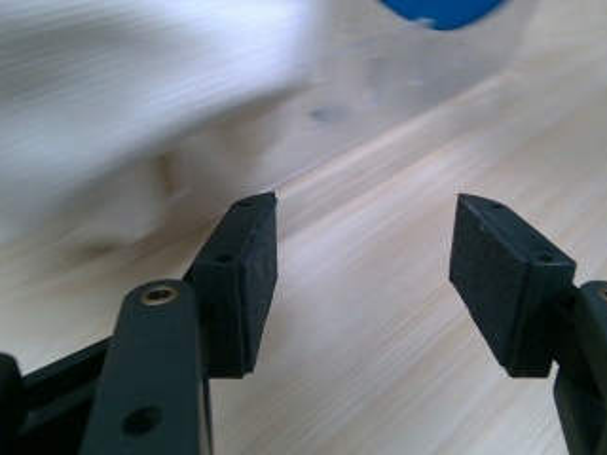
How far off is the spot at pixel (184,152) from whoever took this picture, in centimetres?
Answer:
16.9 cm
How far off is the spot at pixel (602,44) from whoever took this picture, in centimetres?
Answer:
33.3 cm
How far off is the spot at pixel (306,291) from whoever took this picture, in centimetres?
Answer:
18.7 cm
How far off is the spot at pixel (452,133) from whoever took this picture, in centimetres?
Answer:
25.5 cm
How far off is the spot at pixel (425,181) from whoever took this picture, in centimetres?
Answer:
23.0 cm
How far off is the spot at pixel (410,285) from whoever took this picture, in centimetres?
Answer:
19.0 cm
